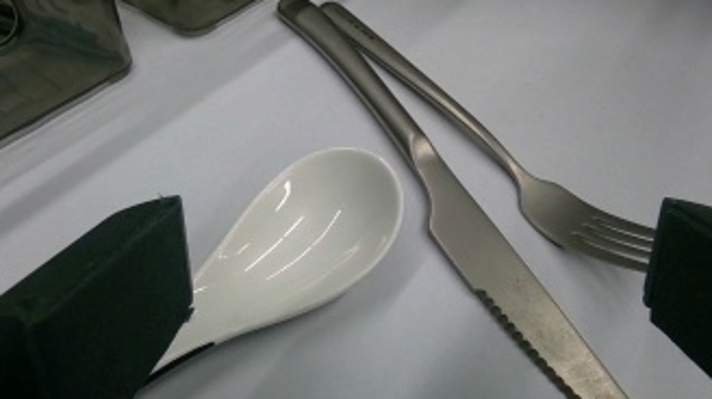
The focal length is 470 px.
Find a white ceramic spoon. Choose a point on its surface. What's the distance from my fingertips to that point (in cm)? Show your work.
Where the fingertips would meet: pixel (415, 213), depth ≈ 11.4 cm
White ceramic spoon: pixel (296, 224), depth ≈ 13.8 cm
Forward = object depth - fingertip depth = 13.8 - 11.4 = 2.4 cm
Right of the fingertips ≈ -3.3 cm
Down from the fingertips ≈ 0.5 cm
Total distance = sqrt(forward^2 + right^2 + down^2) = sqrt(2.4^2 + (-3.3)^2 + 0.5^2) = 4.1 cm
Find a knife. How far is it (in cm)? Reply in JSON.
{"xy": [502, 256], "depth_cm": 14.9}
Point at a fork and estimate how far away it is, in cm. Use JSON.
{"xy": [554, 209], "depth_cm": 16.4}
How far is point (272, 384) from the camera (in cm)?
12.0
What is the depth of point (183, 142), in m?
0.168
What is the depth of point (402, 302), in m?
0.139
